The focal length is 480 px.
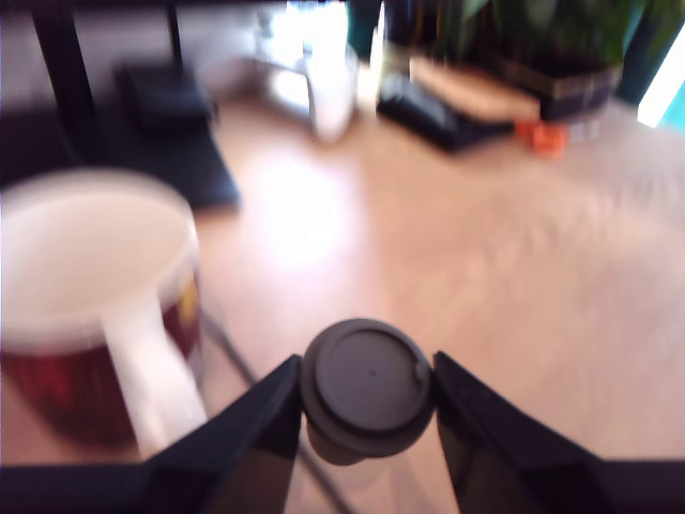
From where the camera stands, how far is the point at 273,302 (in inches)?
12.50

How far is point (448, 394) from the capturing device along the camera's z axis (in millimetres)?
108

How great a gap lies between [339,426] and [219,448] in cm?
2.8

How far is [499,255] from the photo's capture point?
380 mm

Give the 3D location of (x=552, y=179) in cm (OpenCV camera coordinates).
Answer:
(20.9, -7.7, 49.2)

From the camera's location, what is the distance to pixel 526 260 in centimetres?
37.7

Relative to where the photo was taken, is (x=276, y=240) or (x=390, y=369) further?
(x=276, y=240)

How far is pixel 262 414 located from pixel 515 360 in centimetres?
23.3

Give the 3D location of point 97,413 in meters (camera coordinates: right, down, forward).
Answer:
(-0.100, 0.064, 0.196)

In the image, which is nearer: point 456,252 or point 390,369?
point 390,369

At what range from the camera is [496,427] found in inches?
3.52

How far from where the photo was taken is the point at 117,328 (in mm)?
171

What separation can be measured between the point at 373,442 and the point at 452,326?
0.729 feet

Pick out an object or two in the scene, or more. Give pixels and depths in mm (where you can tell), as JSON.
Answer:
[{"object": "grey coffee capsule", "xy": [367, 386], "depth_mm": 109}, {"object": "red coffee cup", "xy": [97, 321]}]

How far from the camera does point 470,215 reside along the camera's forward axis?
424 millimetres

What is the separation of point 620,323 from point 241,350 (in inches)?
9.85

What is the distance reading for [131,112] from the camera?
0.45m

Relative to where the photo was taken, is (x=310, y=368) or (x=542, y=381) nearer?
(x=310, y=368)
